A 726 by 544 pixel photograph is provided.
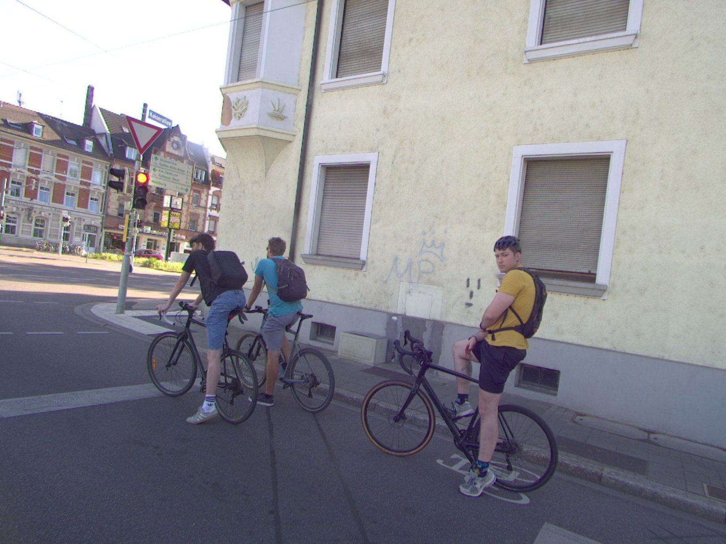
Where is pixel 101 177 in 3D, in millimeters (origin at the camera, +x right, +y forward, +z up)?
(-31319, 56538, 10981)

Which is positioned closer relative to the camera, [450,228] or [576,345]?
[576,345]

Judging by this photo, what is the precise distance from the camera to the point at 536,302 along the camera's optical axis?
338 cm

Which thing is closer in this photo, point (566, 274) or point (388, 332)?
point (566, 274)

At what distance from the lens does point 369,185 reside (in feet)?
26.9

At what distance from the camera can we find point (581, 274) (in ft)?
20.5

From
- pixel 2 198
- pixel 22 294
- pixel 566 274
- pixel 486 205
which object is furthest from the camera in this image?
pixel 2 198

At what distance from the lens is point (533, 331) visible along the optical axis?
3366 mm

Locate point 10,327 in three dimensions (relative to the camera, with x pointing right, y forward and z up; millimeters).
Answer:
(-5756, 7723, -874)

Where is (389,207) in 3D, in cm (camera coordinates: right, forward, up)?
(50, 796, 110)

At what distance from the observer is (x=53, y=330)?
8.03 meters

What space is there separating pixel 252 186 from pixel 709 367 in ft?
28.7

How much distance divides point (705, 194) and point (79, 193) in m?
62.2

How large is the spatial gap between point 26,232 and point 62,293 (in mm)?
46725

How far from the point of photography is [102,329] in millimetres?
8597

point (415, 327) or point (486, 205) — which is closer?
point (486, 205)

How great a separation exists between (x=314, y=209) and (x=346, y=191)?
0.76 meters

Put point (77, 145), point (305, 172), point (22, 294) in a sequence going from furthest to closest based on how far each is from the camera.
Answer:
point (77, 145)
point (22, 294)
point (305, 172)

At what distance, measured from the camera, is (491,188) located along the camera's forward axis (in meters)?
6.90

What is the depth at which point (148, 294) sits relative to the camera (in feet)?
53.1

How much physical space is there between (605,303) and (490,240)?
6.08ft

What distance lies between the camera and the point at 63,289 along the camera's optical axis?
47.5 feet

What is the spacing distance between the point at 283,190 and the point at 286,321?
5.00 meters
